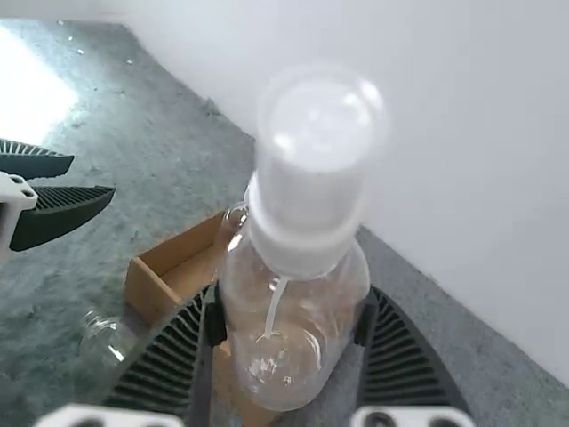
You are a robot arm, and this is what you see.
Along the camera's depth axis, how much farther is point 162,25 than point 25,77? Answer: By about 6 inches.
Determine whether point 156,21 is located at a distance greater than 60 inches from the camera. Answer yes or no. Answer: No
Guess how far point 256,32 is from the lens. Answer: Looks like 22 inches.
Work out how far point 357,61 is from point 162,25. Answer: I get 14 inches.
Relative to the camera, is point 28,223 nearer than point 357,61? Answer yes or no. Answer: Yes
